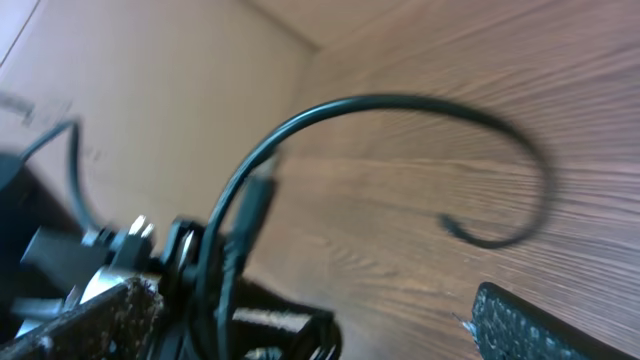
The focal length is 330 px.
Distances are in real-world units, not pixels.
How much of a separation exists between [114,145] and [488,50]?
86.5cm

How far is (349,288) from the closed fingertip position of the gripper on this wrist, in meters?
0.432

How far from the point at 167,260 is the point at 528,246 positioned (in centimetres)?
31.7

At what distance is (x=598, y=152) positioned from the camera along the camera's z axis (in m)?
0.293

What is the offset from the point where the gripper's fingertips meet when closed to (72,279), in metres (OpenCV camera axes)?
(-0.092, 0.003, 0.027)

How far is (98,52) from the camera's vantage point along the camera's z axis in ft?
2.651

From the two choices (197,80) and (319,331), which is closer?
(319,331)

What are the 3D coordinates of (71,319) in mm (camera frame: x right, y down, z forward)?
(-51, 29, 67)

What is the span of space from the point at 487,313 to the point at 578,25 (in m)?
0.414

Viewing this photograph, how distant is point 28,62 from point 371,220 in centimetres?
85.6

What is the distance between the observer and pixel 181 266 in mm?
183

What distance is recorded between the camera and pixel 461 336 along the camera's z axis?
0.332 m

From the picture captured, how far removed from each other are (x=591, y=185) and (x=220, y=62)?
0.916m

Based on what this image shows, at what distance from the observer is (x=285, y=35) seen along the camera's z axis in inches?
40.59

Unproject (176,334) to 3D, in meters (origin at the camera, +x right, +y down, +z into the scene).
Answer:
(-0.074, 0.082, 0.169)

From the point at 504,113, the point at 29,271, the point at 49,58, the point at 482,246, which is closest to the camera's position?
the point at 29,271

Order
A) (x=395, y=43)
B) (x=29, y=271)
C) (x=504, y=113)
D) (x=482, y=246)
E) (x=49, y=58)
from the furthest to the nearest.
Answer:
(x=49, y=58) > (x=395, y=43) > (x=504, y=113) > (x=482, y=246) > (x=29, y=271)

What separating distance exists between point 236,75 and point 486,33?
712 millimetres

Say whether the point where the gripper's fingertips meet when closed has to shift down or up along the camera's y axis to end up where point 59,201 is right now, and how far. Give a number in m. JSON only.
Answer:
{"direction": "up", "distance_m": 0.022}

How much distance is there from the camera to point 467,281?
0.350 m

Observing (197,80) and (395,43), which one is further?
(197,80)

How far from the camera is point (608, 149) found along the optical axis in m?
0.287

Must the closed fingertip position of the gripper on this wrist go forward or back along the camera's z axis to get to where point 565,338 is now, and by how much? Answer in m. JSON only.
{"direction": "back", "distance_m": 0.032}

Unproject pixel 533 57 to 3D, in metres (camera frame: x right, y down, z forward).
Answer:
(0.259, -0.145, 0.386)

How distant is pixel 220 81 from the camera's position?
0.954m

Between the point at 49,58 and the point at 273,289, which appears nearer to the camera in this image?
the point at 273,289

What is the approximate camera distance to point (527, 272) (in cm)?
30.4
